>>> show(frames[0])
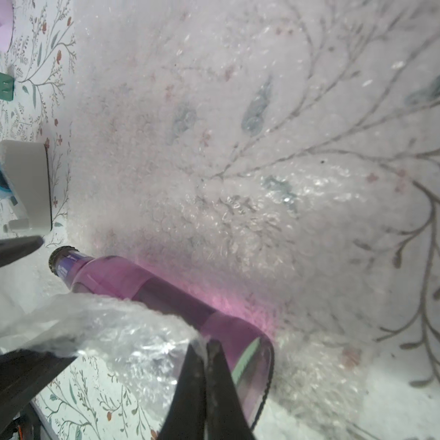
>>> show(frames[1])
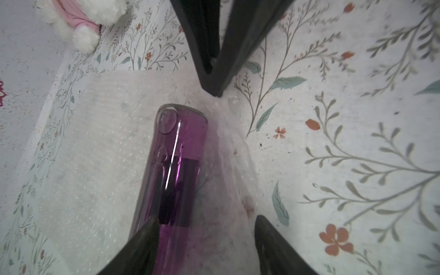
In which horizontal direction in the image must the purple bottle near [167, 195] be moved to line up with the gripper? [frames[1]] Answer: Right
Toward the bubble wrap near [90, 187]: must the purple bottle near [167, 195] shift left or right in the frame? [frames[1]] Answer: Left
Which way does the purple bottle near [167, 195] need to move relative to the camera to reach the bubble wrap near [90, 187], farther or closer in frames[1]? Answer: Farther
